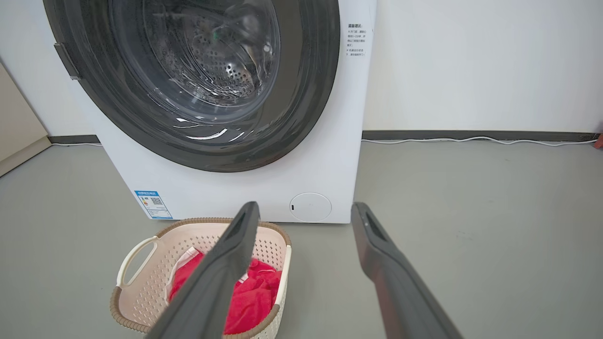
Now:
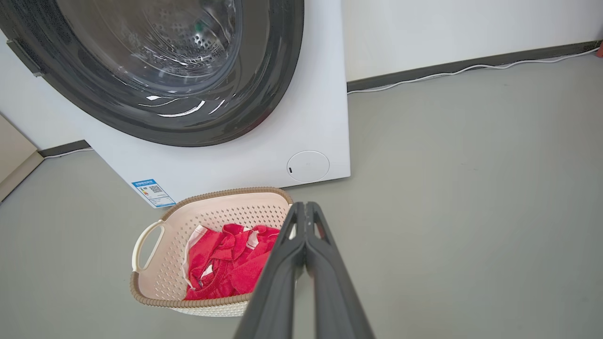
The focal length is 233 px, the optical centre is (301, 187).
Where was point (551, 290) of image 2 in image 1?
out of view
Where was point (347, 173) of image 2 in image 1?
[347, 220]
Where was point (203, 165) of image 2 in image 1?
[209, 187]
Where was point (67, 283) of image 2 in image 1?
[41, 279]
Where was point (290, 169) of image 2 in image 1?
[292, 207]
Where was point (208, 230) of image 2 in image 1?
[199, 253]
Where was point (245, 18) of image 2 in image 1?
[280, 68]
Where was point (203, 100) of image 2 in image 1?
[226, 129]
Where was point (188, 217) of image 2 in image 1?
[183, 237]
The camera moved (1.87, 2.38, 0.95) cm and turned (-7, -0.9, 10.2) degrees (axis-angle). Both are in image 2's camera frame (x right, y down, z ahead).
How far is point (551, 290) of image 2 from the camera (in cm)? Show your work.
Match in image 1: out of view, so can't triangulate
Estimated depth ≈ 34.3 cm
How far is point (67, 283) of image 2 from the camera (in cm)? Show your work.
Match in image 1: (41, 279)
Lens distortion: too large to triangulate
Estimated depth ≈ 65.9 cm
